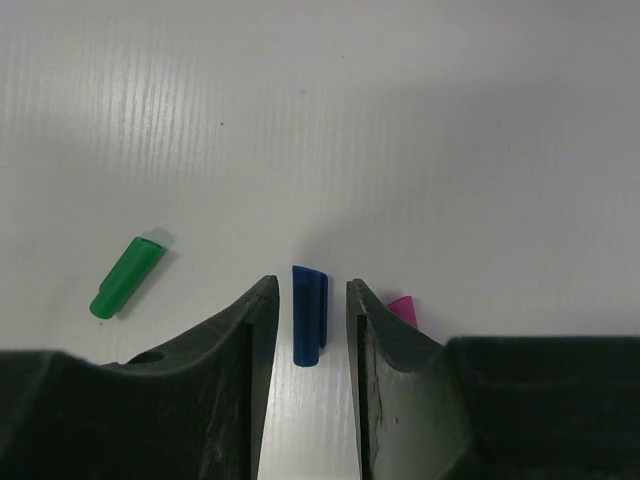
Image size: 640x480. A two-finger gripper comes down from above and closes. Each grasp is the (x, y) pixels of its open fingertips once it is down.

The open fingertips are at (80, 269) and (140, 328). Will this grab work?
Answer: Yes

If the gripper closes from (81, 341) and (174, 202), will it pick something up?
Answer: Yes

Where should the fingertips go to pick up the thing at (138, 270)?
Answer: [[98, 335], [159, 214]]

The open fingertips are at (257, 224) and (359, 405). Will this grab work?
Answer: No

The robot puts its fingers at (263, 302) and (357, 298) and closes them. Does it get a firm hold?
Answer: Yes

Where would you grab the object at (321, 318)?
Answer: [[269, 313], [350, 315]]

